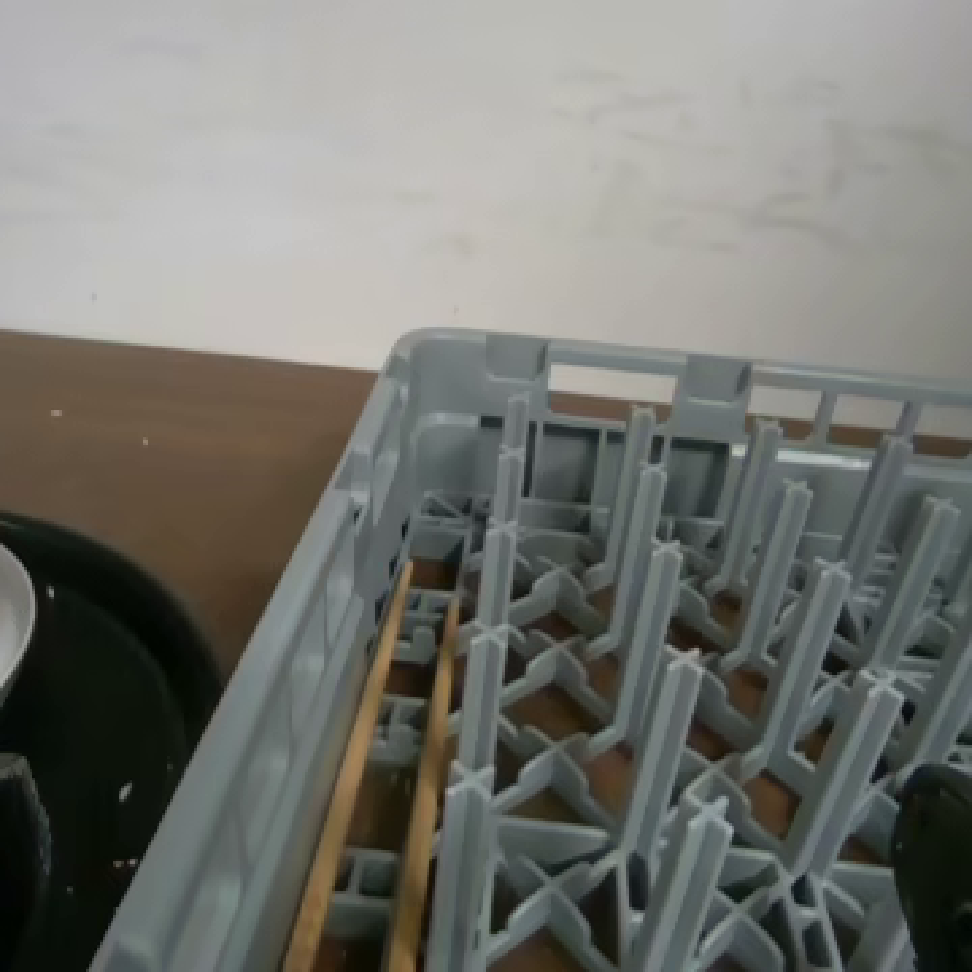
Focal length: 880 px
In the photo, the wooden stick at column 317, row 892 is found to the left of the gripper.
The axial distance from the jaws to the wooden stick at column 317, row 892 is 105 millimeters.
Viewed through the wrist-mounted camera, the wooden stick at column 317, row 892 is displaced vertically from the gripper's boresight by 137 millimeters down.
